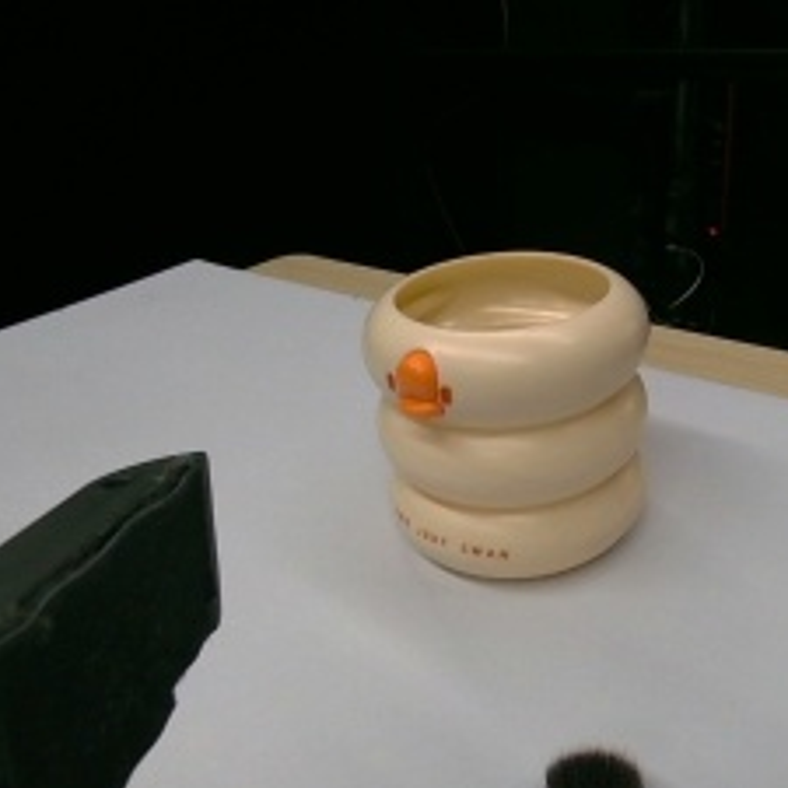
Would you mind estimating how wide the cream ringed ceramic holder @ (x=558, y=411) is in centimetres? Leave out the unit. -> 9.5
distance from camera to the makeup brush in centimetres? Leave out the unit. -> 19.2
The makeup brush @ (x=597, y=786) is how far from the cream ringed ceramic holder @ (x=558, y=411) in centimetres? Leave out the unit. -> 11.0
